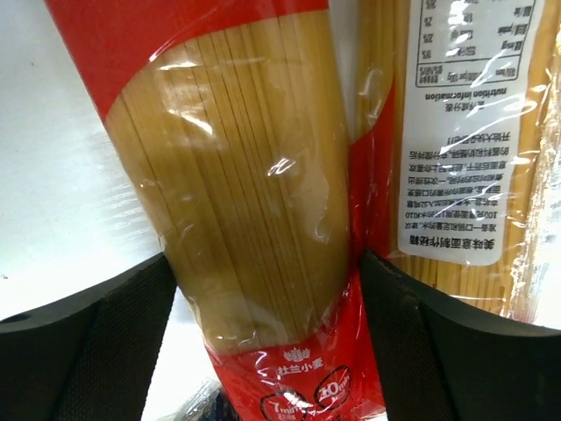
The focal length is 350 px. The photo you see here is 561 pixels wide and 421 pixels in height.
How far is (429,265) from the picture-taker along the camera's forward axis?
0.128 meters

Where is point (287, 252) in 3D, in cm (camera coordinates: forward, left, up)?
(11.4, -0.2, -1.3)

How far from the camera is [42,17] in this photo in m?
0.114

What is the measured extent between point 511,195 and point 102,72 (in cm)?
13.0

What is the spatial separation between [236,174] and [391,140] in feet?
0.169

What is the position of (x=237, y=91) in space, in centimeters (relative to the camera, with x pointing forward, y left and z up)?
(9.3, 1.2, 3.3)

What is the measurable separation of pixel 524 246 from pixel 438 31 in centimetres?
7.9

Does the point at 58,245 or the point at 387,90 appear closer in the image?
the point at 387,90

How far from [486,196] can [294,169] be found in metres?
0.065

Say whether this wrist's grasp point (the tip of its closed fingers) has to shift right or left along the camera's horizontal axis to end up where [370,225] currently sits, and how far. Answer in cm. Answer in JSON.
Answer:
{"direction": "right", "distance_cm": 4.0}

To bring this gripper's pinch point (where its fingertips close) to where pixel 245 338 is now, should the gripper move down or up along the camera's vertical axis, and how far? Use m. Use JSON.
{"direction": "down", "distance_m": 0.031}

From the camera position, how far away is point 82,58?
9.0 cm

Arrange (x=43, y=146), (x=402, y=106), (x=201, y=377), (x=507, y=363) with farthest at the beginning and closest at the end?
(x=201, y=377)
(x=43, y=146)
(x=402, y=106)
(x=507, y=363)

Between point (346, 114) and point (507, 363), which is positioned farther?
point (346, 114)

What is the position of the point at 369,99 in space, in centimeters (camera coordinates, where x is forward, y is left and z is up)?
(11.3, -2.9, 3.7)

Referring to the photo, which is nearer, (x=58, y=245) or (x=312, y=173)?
(x=312, y=173)

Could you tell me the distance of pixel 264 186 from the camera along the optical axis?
4.10 inches

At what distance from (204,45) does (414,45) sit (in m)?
0.060

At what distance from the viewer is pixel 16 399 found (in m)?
0.063

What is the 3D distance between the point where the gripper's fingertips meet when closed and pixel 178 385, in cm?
9.1

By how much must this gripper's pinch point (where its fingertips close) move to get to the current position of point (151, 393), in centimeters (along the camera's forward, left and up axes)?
(2.9, 6.1, -7.7)

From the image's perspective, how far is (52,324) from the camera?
0.069m

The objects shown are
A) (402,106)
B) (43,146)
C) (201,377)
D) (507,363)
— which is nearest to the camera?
(507,363)

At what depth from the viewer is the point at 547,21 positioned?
0.315 ft

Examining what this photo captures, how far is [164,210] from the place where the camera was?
10.9 cm

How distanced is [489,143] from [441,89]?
0.95 inches

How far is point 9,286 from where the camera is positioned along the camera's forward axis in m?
0.149
